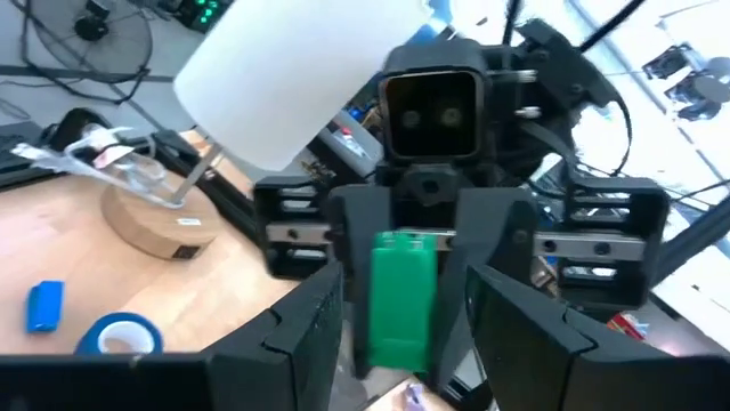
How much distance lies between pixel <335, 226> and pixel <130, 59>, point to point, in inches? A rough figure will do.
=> roughly 99 in
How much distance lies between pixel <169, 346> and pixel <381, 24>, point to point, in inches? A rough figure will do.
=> roughly 15 in
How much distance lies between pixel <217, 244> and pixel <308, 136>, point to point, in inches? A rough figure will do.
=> roughly 9 in
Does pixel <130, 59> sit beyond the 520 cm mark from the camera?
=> No.
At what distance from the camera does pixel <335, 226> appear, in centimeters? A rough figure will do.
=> Estimated at 17 cm.
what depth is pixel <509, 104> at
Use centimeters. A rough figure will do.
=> It's 21 cm away.
